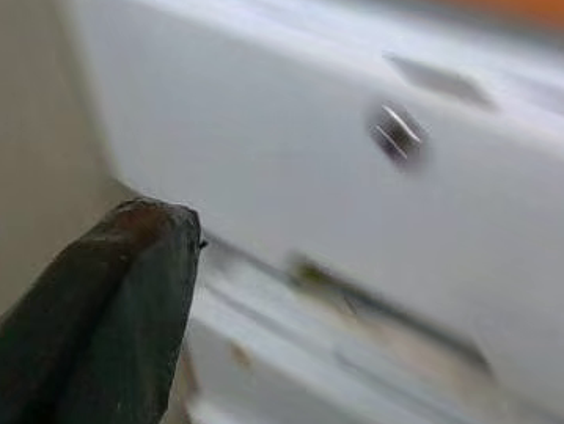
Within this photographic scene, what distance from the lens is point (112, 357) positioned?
71mm

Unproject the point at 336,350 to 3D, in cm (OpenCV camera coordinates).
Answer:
(3.9, 9.8, 45.0)

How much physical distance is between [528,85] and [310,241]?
0.152 m

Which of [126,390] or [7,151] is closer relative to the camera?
[126,390]

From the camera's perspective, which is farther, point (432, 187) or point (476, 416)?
point (476, 416)

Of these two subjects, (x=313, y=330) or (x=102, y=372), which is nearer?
(x=102, y=372)

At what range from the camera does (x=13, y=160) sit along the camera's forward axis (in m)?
0.349

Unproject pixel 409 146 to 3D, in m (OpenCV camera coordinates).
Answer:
(0.052, -0.026, 0.255)

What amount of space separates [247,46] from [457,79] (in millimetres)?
99

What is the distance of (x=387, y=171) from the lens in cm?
27.0

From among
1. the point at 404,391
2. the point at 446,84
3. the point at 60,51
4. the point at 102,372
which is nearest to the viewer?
the point at 102,372

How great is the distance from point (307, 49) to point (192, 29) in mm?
66

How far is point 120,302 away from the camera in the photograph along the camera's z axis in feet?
0.236

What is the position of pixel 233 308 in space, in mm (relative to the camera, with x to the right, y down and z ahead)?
(-35, 73, 490)

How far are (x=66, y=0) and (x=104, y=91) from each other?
0.056 m

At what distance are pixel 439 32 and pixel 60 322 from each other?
0.210 metres

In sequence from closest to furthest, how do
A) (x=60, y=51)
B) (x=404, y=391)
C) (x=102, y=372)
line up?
1. (x=102, y=372)
2. (x=60, y=51)
3. (x=404, y=391)

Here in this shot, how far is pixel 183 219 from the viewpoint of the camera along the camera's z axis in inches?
3.72

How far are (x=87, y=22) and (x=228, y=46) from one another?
9.4 centimetres

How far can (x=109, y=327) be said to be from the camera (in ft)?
0.228

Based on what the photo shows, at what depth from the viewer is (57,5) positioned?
0.327 meters

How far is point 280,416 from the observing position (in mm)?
537

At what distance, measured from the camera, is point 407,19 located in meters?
0.247
